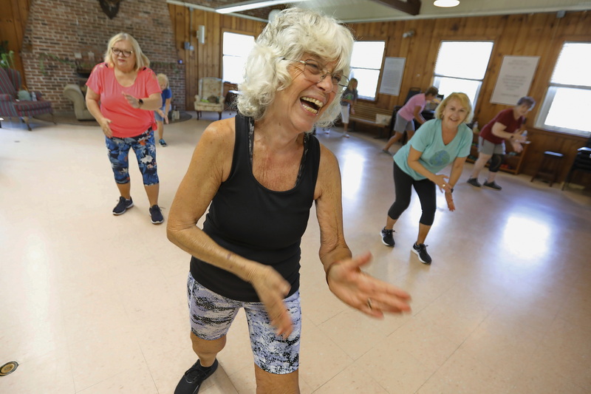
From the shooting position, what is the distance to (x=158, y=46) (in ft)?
27.1

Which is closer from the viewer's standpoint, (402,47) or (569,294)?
(569,294)

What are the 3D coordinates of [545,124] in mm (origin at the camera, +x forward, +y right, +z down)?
(6027, 4829, -1398)

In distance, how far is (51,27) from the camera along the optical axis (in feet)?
22.5

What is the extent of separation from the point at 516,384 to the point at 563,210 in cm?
401

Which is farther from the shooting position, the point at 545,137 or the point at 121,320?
the point at 545,137

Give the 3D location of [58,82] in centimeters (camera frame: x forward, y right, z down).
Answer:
(722, -548, -265)

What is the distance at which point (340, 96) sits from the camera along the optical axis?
1.13 meters

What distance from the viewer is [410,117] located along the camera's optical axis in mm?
6078

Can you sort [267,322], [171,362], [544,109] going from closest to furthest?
[267,322], [171,362], [544,109]

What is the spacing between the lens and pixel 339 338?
1873mm

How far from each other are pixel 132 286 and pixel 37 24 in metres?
7.68

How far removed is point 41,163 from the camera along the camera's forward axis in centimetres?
411

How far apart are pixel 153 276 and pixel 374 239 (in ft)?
6.65

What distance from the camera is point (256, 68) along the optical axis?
0.96 meters

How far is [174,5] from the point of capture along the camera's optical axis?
8.33 m

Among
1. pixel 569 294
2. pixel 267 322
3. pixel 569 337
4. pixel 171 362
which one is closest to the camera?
pixel 267 322

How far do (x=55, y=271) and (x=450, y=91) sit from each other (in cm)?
786

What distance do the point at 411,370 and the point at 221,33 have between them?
32.9 ft

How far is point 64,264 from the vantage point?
2.24 metres

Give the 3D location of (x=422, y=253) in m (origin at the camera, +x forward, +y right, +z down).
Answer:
(2.81, 1.15, 0.51)

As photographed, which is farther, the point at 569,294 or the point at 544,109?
the point at 544,109

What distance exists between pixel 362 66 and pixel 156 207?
789 cm
